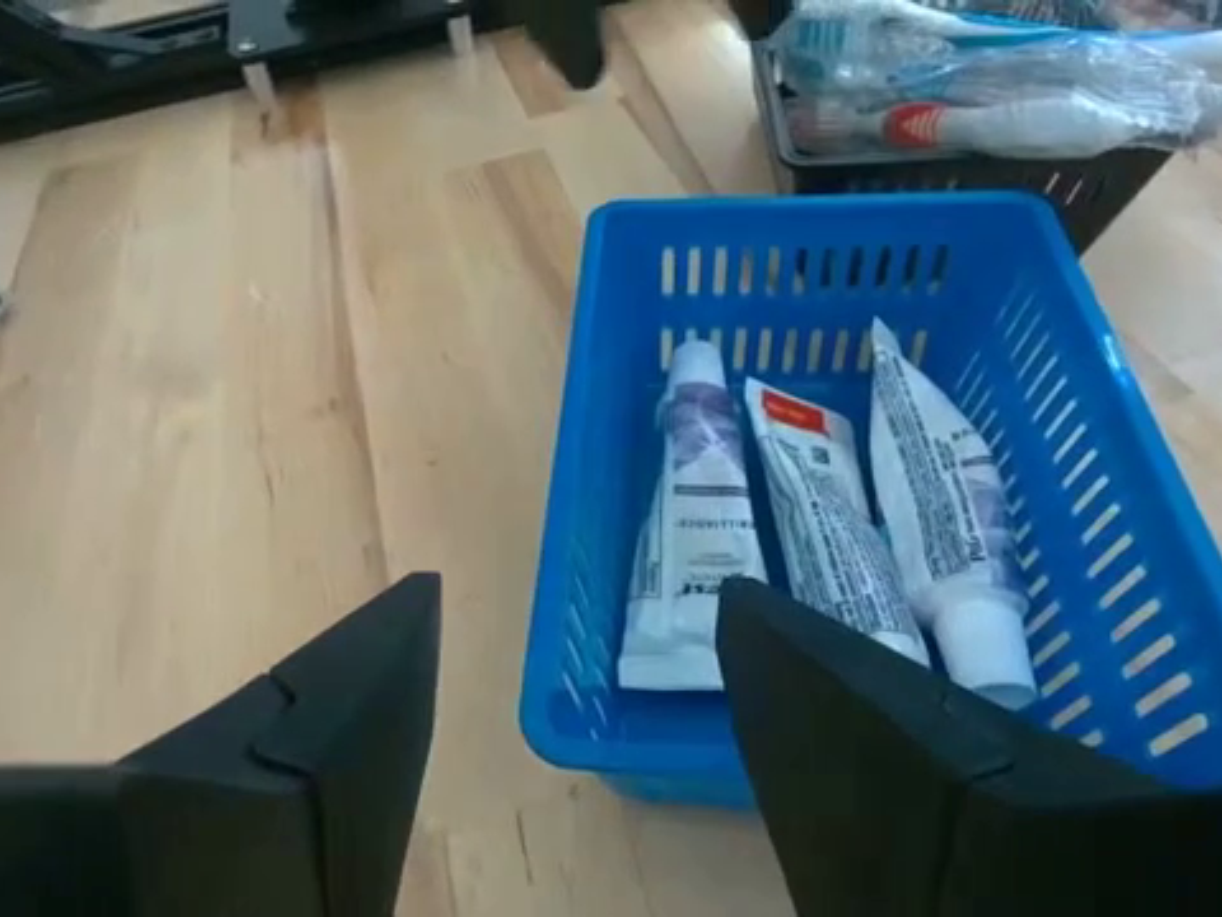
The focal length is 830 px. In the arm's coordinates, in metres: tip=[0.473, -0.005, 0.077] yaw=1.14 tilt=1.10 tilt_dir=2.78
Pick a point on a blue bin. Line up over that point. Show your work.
Blue bin: at (770, 276)
Where the gripper would land: (624, 830)
Gap right in the image: about 0.053 m
Gap up in the image: about 0.132 m
Image right, in the arm's axes = (cos(yaw), sin(yaw)) = (cos(1.14), sin(1.14)) = (0.418, 0.909)
Image up, in the arm's axes = (-sin(yaw), cos(yaw)) = (-0.909, 0.418)
Move = gap right * image right + gap up * image up = 0.053 * (0.418, 0.909) + 0.132 * (-0.909, 0.418) = (-0.098, 0.103) m
Target = tip + move = (0.473, -0.005) + (-0.098, 0.103) = (0.375, 0.098) m
Length of the move = sqrt((-0.098)^2 + 0.103^2) = 0.142 m
Already lined up (within 0.02 m)? 0.142 >= 0.02, so no
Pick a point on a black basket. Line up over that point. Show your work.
Black basket: at (1088, 187)
Where the gripper would land: (624, 830)
Gap right in the image: about 0.146 m
Gap up in the image: about 0.154 m
Image right, in the arm's axes = (cos(yaw), sin(yaw)) = (cos(1.14), sin(1.14)) = (0.418, 0.909)
Image up, in the arm's axes = (-sin(yaw), cos(yaw)) = (-0.909, 0.418)
Move = gap right * image right + gap up * image up = 0.146 * (0.418, 0.909) + 0.154 * (-0.909, 0.418) = (-0.079, 0.197) m
Target = tip + move = (0.473, -0.005) + (-0.079, 0.197) = (0.394, 0.192) m
Length of the move = sqrt((-0.079)^2 + 0.197^2) = 0.212 m
Already lined up (within 0.02 m)? 0.212 >= 0.02, so no
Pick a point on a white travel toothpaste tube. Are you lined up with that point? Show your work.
White travel toothpaste tube: at (696, 538)
Where the gripper would land: (624, 830)
Gap right in the image: about 0.022 m
Gap up in the image: about 0.060 m
Image right, in the arm's axes = (cos(yaw), sin(yaw)) = (cos(1.14), sin(1.14)) = (0.418, 0.909)
Image up, in the arm's axes = (-sin(yaw), cos(yaw)) = (-0.909, 0.418)
Move = gap right * image right + gap up * image up = 0.022 * (0.418, 0.909) + 0.060 * (-0.909, 0.418) = (-0.045, 0.045) m
Target = tip + move = (0.473, -0.005) + (-0.045, 0.045) = (0.428, 0.040) m
Length of the move = sqrt((-0.045)^2 + 0.045^2) = 0.064 m
Lined up (within 0.02 m)? 0.064 >= 0.02, so no
